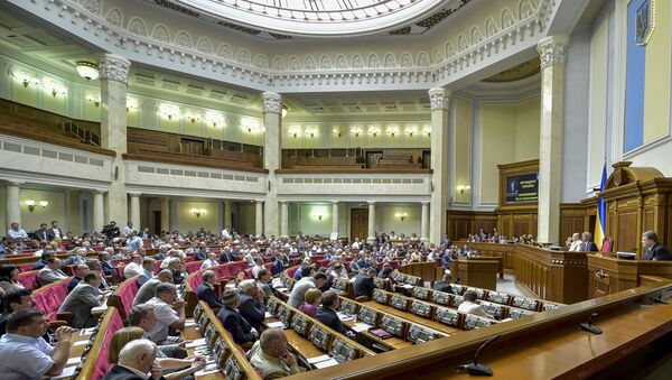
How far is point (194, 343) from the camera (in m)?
3.792
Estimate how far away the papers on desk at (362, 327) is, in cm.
454.9
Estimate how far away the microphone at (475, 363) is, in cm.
164.4
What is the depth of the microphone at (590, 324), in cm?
224.0
